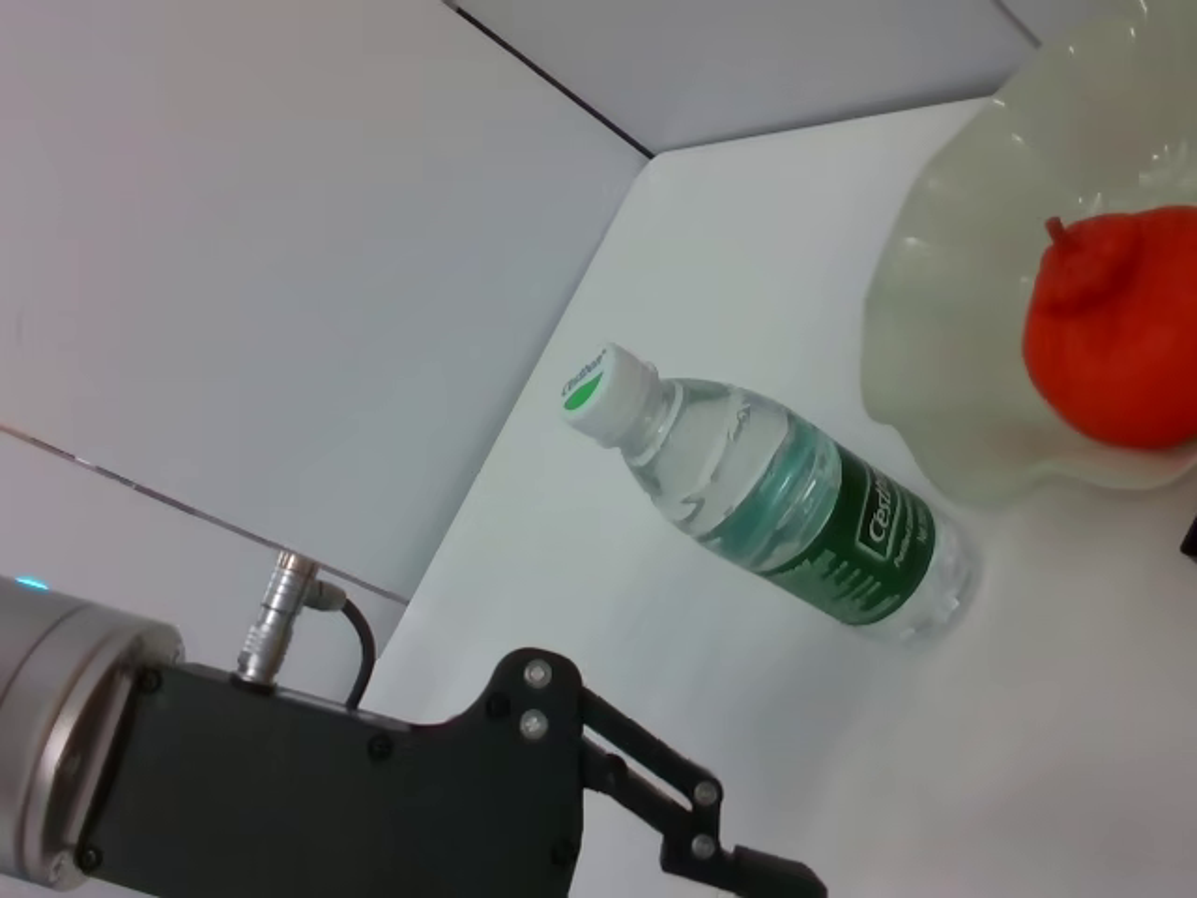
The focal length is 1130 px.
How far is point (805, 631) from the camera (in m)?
0.506
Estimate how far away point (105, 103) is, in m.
0.722
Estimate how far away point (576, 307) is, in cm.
87.2
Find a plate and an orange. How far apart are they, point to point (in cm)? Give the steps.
Plate: pixel (954, 318), depth ≈ 47.2 cm
Orange: pixel (1121, 328), depth ≈ 37.5 cm
Difference in the image plane ≈ 2.9 cm
Depth difference = 47.2 − 37.5 = 9.7 cm
Straight-line distance = √(difference in the image plane² + depth difference²) = √(2.9² + 9.7²) = 10.1 cm
